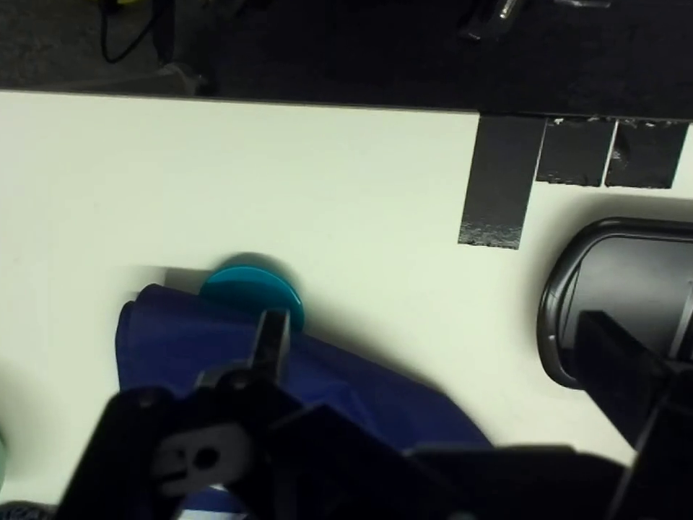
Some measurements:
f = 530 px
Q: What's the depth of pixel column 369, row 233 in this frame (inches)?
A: 18.0 in
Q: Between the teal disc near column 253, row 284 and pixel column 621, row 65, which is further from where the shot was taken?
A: pixel column 621, row 65
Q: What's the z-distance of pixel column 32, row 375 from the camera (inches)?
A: 21.8 in
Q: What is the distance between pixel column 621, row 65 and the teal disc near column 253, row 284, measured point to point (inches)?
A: 37.6 in
